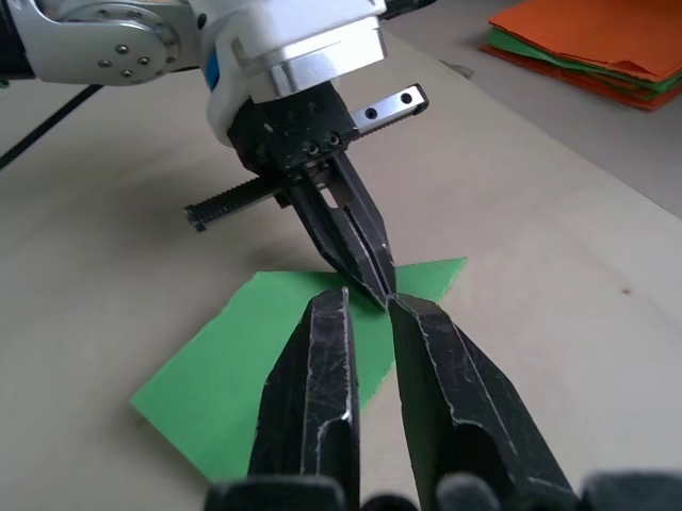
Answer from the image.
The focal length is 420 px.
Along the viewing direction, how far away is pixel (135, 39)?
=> 0.198 m.
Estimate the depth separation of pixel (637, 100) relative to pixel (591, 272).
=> 0.098 m.
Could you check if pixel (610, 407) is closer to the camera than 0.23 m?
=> Yes.
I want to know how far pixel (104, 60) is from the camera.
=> 0.205 m.
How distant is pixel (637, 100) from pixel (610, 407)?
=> 0.264 m.
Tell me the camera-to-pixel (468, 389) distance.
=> 0.064 m.
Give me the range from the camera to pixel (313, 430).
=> 0.057 m.
